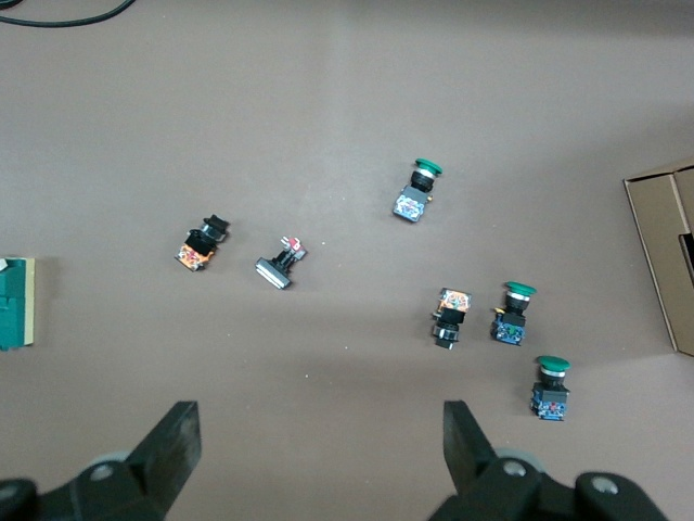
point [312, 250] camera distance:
22.4 in.
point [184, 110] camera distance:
22.3 in.
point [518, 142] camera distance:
21.9 in.
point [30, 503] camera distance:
3.9 in.
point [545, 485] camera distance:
4.0 in.
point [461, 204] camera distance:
22.1 in.
